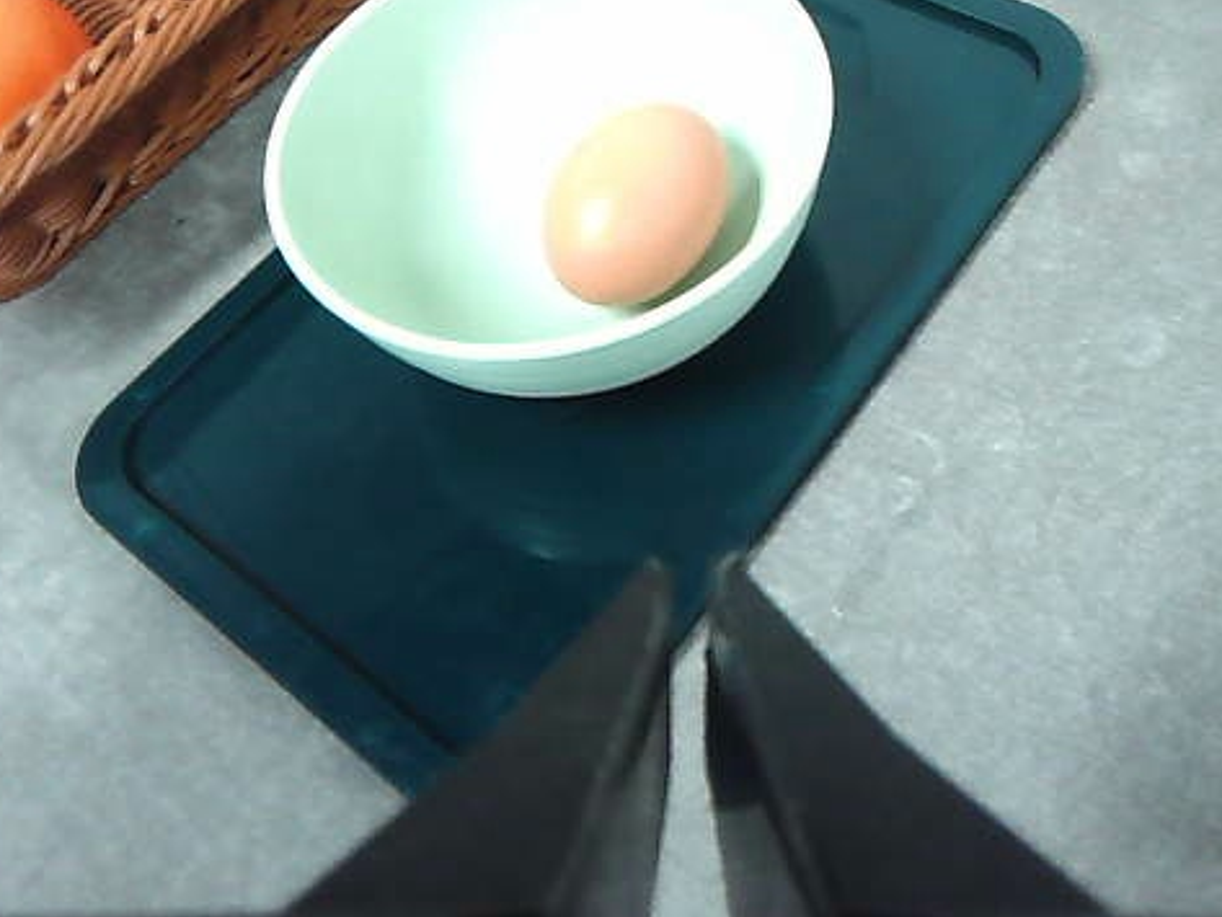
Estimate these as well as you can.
Q1. Give your best guess for how wide the egg near (634, 202) is.
A1. I'd put it at 4.2 centimeters.

Q2. What's the distance from my viewpoint to the egg near (634, 202)?
A2. I'd say 27.7 centimeters.

